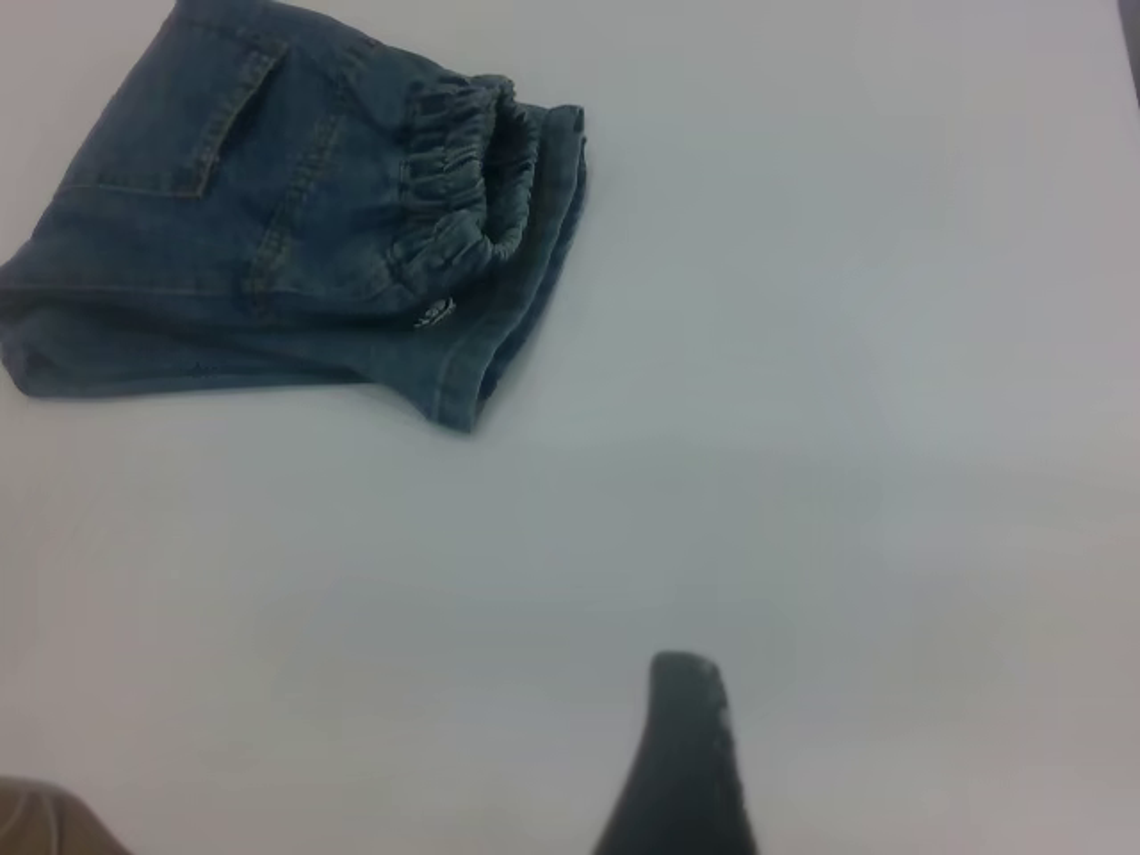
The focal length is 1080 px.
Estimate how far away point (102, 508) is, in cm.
47.9
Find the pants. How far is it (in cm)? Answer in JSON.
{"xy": [287, 234], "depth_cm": 52.3}
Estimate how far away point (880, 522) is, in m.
0.437
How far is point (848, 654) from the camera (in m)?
0.410
